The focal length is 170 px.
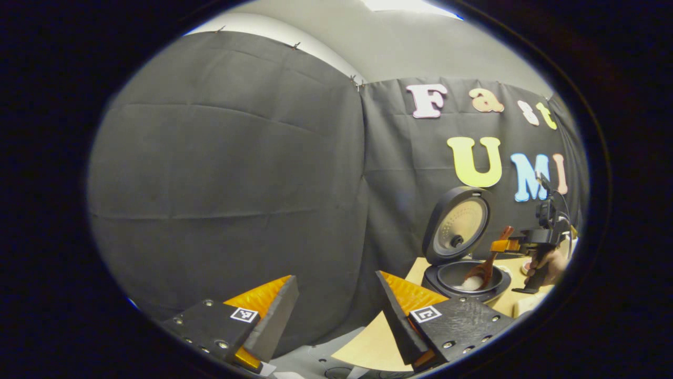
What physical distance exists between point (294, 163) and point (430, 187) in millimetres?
738

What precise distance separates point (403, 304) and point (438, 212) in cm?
36.6

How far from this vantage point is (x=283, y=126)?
24.83 inches

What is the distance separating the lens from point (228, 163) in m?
0.461

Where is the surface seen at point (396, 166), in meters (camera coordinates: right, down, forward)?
(0.364, -0.176, 0.959)

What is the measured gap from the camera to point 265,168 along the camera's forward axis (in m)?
0.569

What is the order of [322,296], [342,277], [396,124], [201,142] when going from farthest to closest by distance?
[396,124] → [342,277] → [322,296] → [201,142]

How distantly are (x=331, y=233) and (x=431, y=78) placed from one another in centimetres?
144.8

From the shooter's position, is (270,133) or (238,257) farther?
(270,133)

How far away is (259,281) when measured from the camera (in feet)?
1.617

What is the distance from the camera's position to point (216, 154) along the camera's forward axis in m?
0.425

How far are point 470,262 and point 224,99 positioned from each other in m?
1.077

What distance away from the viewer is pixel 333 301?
76.2 centimetres

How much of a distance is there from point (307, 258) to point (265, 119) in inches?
26.89

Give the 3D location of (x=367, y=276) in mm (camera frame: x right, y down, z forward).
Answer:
(206, 642, 982)

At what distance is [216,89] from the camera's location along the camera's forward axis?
38.3 cm

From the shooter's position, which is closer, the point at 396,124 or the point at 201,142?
the point at 201,142

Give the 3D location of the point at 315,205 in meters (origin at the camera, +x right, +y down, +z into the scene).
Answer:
(-0.093, 0.068, 0.744)

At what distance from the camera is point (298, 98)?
0.696 meters

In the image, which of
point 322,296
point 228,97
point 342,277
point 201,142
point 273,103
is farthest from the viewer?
point 342,277

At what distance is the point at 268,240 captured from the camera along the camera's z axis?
555 millimetres

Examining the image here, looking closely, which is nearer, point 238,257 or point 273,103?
point 238,257

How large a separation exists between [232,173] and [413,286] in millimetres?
566
